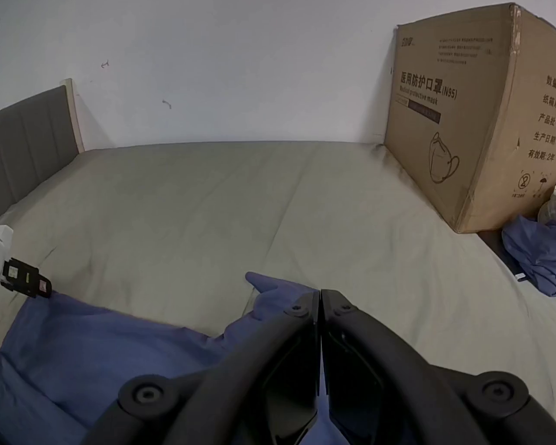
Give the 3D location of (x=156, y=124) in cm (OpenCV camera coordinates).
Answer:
(-55.8, -40.5, 96.6)

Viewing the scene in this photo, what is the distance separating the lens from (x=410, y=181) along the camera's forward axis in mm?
652

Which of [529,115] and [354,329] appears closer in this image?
[354,329]

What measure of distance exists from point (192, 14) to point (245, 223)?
0.842m

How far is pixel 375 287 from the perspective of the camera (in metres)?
0.364

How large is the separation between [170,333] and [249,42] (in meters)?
0.921

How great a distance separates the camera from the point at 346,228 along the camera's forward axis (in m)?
0.489

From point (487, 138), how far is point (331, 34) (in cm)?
68.9

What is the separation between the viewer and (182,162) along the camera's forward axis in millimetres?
796

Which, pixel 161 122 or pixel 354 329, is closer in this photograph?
pixel 354 329

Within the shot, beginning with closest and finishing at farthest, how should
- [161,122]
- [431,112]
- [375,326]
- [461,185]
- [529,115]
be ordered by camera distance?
1. [375,326]
2. [529,115]
3. [461,185]
4. [431,112]
5. [161,122]

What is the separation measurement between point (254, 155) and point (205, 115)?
32.4cm

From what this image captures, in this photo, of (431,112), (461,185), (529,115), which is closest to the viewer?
(529,115)

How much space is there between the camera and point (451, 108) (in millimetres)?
429

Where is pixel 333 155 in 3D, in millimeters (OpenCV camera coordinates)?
(188, -229, 806)

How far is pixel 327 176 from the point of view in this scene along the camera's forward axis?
0.678 m

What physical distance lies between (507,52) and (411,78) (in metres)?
0.434

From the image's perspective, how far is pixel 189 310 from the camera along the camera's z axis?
351mm

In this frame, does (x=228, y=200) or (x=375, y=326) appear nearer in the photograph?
(x=375, y=326)

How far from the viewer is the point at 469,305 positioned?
0.302 m

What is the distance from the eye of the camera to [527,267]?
312 millimetres

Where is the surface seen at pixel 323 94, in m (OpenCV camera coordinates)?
(0.165, -0.491, 0.850)

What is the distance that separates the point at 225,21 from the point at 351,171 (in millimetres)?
731
